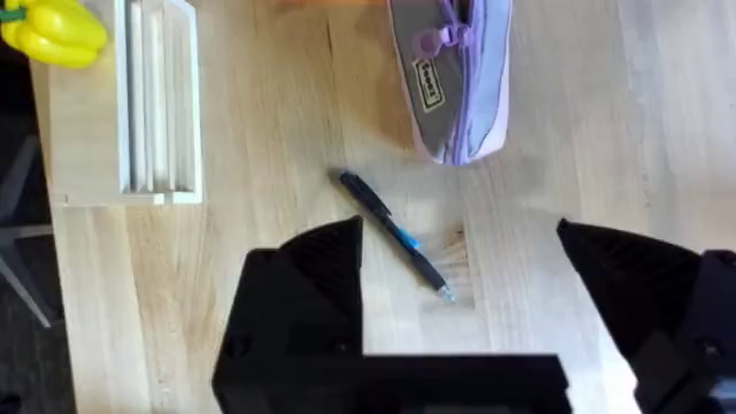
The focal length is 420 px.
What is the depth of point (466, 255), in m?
0.352
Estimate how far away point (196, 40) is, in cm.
39.8
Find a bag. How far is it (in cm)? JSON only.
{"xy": [451, 32], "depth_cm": 24.8}
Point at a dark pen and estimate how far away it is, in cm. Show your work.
Location: (351, 182)
Opposite edges: (343, 171), (455, 299)
Span in pixels = √((455 − 343)² + (299 − 171)²) = 170 px
Real span ≈ 14.5 cm
Distance from the camera = focal length × real span / span in pixels = 420 × 14.5 / 170 = 35.8 cm
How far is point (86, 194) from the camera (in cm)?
35.9
